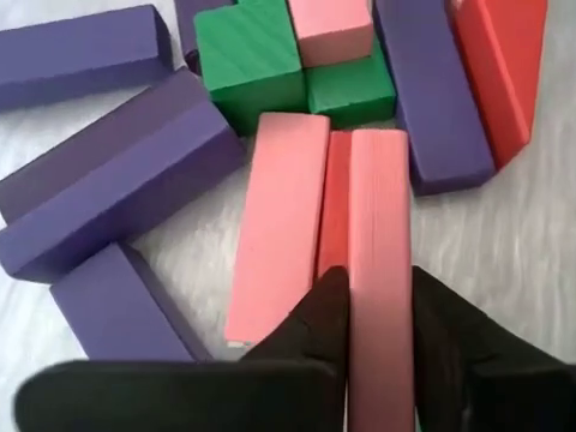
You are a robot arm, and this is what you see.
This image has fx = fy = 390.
the red block @ (333, 205) range from camera	12 cm
the spot at pixel (281, 101) depth (from camera)	13 cm
the pink block @ (379, 264) to the red block @ (333, 205) straight line	3 cm
distance between the spot at pixel (335, 316) and the spot at pixel (539, 292)	8 cm
